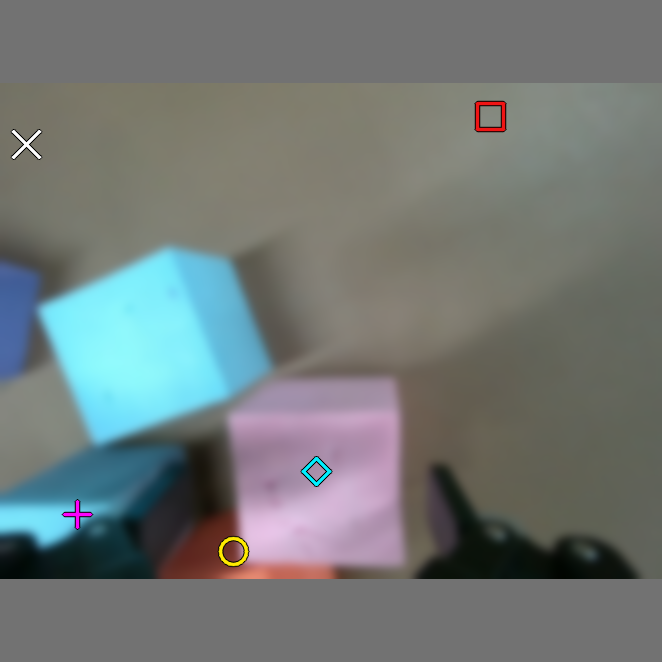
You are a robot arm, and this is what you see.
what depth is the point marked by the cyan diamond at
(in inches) around 5.8 inches
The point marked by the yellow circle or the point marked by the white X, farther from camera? the point marked by the white X
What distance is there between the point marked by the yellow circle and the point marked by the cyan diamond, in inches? around 2.6 inches
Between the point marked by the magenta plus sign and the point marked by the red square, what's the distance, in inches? around 9.7 inches
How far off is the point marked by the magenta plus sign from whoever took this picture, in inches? around 6.4 inches
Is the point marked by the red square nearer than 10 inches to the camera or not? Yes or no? yes
